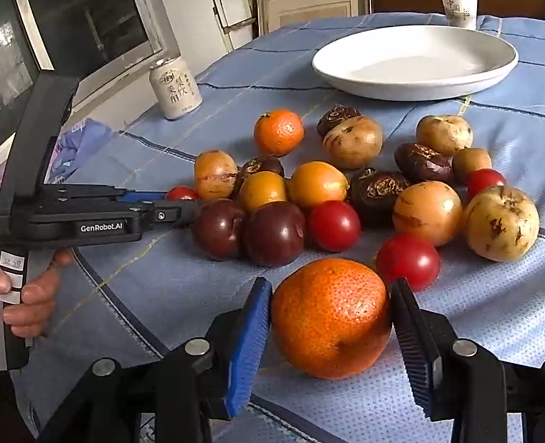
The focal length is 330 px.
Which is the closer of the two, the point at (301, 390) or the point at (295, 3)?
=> point at (301, 390)
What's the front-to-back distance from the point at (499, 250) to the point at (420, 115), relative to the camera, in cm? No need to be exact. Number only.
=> 14
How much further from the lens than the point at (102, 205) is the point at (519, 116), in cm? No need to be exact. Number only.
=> 5
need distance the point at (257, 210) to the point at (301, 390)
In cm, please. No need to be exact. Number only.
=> 11
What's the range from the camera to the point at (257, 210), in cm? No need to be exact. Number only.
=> 20
